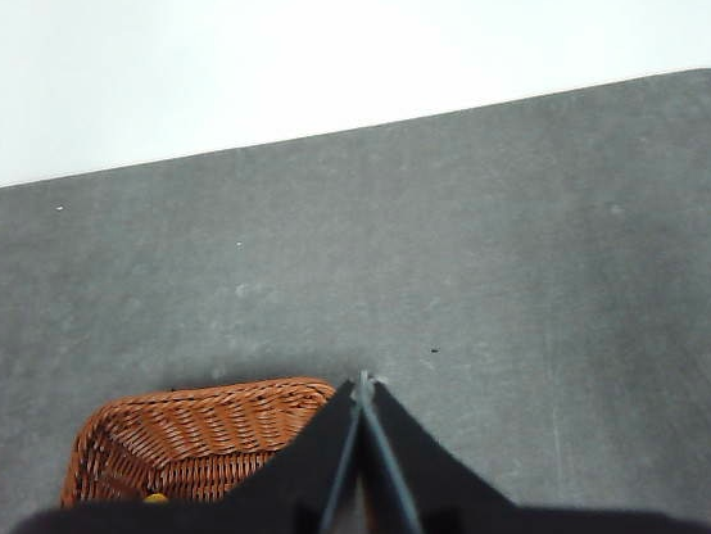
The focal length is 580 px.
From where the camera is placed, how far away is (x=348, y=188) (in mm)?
593

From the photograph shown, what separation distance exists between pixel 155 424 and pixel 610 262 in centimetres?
39.2

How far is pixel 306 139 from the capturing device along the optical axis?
642 millimetres

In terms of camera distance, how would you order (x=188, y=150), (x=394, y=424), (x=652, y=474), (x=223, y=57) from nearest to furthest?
(x=394, y=424) < (x=652, y=474) < (x=223, y=57) < (x=188, y=150)

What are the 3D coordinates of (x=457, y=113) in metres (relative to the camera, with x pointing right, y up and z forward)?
(0.111, 0.167, 0.631)

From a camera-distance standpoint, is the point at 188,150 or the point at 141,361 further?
the point at 188,150

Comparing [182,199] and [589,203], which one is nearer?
[589,203]

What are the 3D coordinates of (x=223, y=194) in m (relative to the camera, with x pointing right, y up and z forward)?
(-0.138, 0.076, 0.612)

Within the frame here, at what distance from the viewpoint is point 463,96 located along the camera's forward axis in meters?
0.617

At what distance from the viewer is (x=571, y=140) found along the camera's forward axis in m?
0.587

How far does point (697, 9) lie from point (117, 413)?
0.623 m

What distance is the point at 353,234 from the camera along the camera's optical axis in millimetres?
558

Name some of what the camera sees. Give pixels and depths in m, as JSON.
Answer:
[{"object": "basket", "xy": [190, 443], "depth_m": 0.432}]

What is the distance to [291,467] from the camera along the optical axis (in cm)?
8.7

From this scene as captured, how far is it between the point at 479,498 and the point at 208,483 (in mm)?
394

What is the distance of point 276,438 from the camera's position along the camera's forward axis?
433 mm

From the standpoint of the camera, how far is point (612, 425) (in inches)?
16.57

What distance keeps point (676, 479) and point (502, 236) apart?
0.239 m
